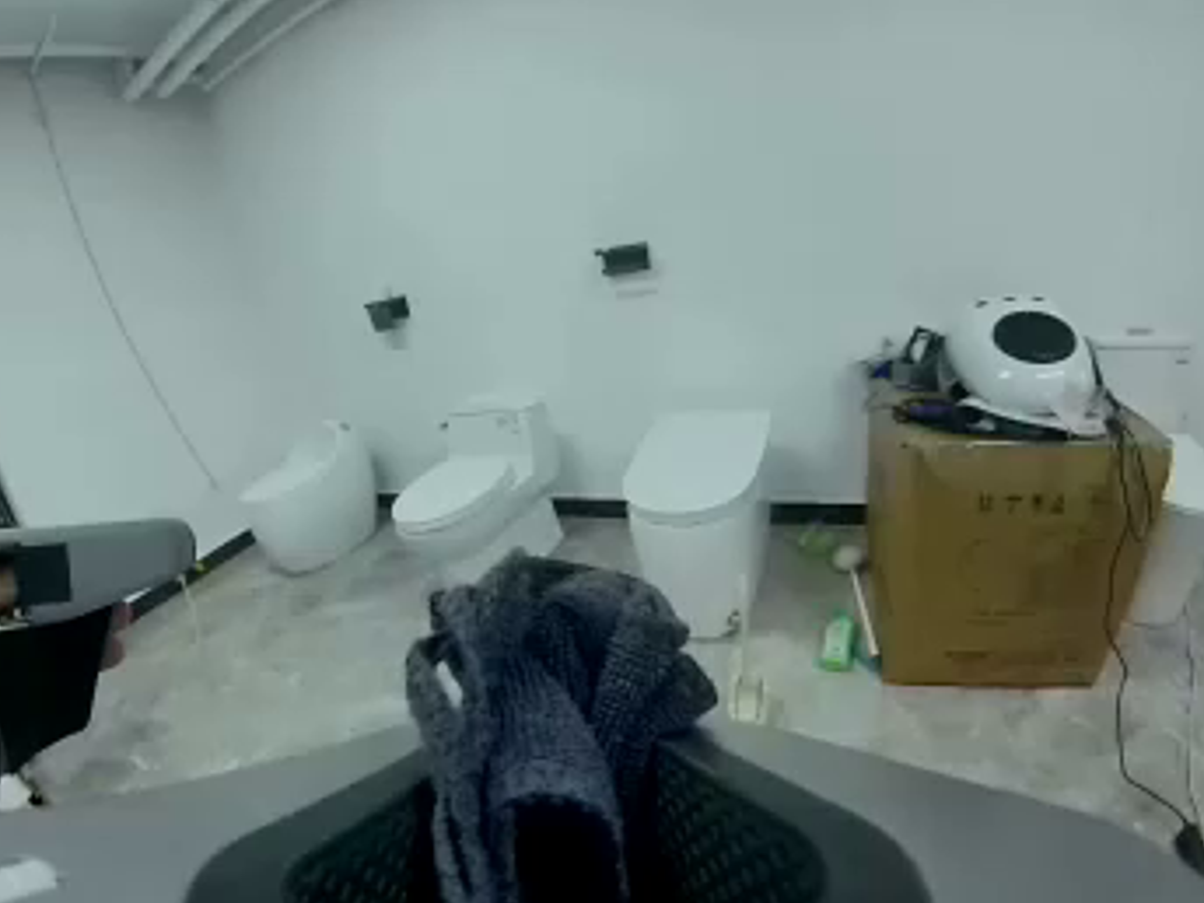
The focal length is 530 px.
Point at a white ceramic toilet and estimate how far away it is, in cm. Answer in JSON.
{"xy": [470, 512], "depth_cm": 164.2}
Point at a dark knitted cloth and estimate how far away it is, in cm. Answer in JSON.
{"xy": [572, 666], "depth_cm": 9.0}
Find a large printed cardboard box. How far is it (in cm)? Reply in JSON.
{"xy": [992, 537], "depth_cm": 92.0}
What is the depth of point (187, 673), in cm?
173.9
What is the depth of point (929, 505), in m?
0.97
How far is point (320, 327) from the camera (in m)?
2.57
